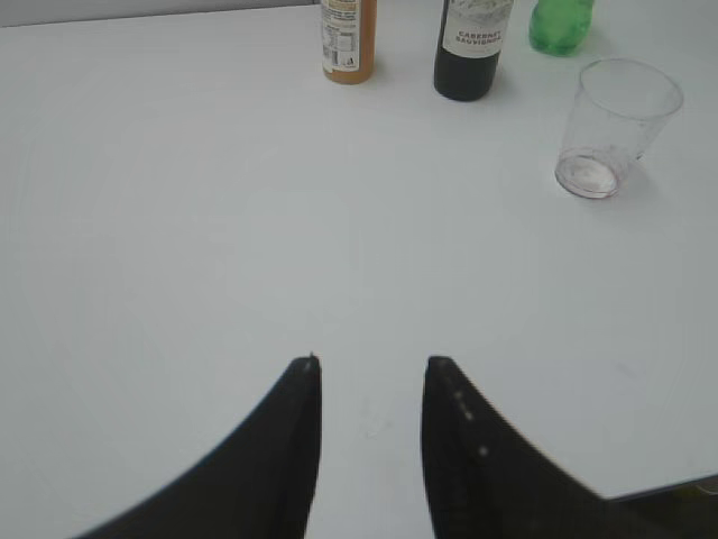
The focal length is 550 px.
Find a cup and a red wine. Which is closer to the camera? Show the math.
Cup: pixel (615, 127), depth ≈ 38.7 cm
Red wine: pixel (472, 48), depth ≈ 47.4 cm
Comparison: 38.7 < 47.4
Closer: cup
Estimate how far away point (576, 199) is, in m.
0.447
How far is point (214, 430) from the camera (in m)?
0.310
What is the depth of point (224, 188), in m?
0.430
